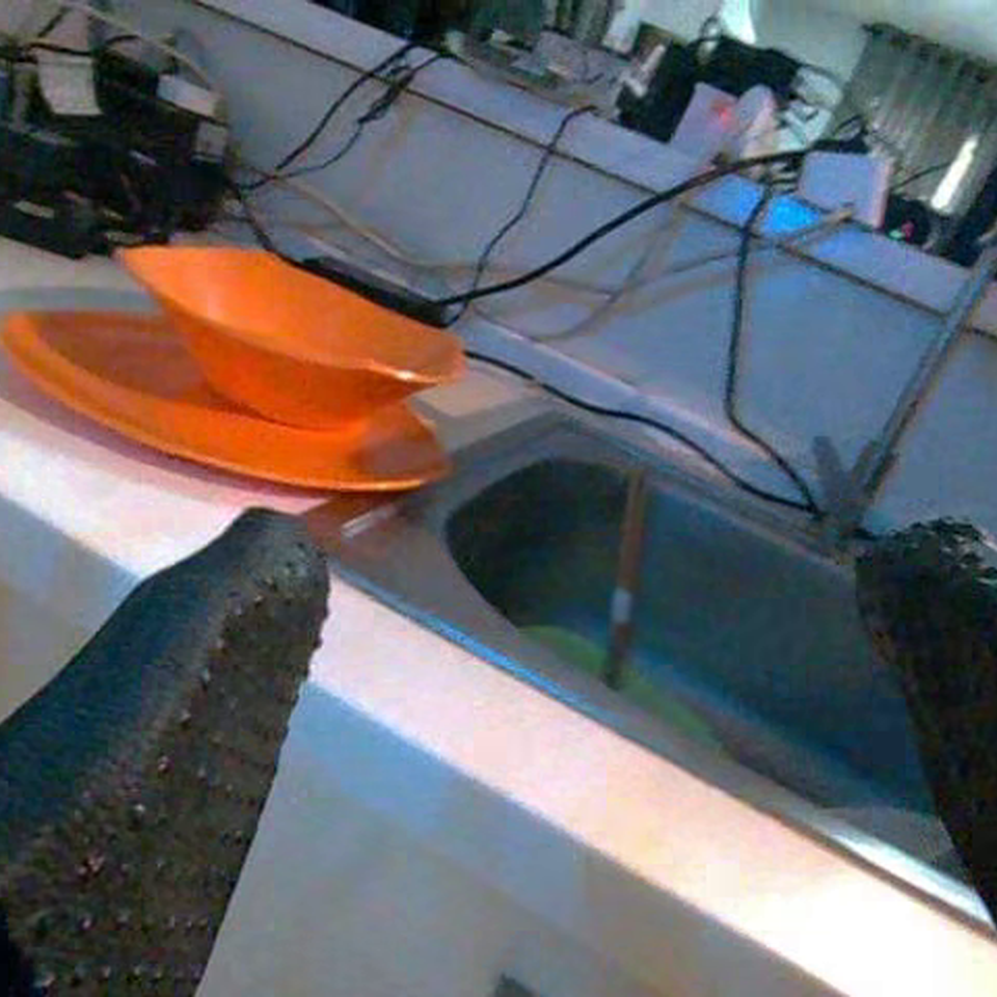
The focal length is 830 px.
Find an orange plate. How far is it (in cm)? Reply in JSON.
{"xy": [121, 368], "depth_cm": 45.6}
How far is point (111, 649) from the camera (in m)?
0.071
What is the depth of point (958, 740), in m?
0.082
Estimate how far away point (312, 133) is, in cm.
83.0
